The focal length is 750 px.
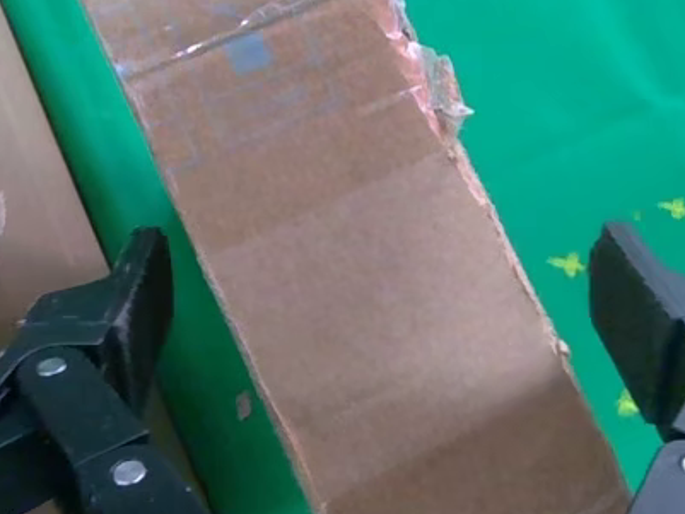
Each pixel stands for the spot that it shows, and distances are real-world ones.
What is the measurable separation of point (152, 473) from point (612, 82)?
345mm

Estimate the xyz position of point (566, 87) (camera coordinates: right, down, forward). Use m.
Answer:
(0.114, -0.086, 0.375)

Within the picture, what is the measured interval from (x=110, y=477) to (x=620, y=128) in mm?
343

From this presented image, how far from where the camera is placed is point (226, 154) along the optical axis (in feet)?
0.44

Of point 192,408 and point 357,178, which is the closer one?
point 357,178

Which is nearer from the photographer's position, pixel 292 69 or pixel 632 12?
pixel 292 69

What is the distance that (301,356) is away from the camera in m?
0.14

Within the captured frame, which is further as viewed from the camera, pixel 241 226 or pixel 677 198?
pixel 677 198

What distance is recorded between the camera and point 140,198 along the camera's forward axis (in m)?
0.36

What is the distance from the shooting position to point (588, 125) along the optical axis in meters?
0.38

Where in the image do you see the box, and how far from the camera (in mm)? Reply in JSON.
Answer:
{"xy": [323, 139], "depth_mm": 135}

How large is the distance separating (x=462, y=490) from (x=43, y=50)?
308mm

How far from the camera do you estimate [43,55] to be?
35.4 cm

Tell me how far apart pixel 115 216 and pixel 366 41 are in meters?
0.25

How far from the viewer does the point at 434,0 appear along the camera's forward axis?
37.7 cm

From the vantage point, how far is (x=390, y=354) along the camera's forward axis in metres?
0.14

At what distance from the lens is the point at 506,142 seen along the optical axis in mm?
377

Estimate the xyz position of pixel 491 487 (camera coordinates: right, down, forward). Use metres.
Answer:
(0.027, 0.042, 0.139)
